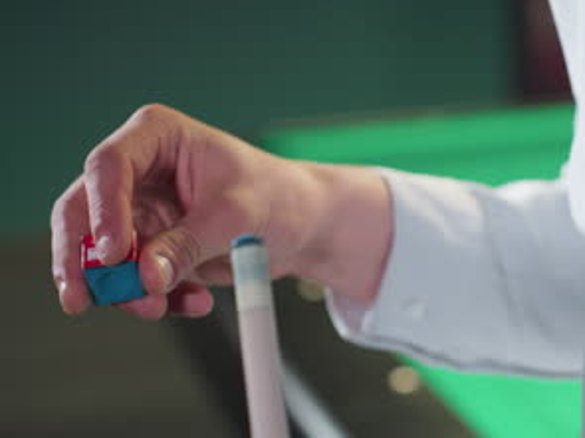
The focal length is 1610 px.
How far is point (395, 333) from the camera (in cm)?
108.9
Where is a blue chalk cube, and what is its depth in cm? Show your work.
Position in the image: (114, 282)
Edges: (88, 284), (139, 282)
Span in the image = sqrt((139 - 88)**2 + (284 - 282)**2) = 51 px
True span ~ 2.7 cm
Distance from the camera = focal length * true span / span in the image = 1610 * 2.7 / 51 = 85.2 cm
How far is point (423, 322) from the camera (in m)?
1.09
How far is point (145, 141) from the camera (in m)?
0.92
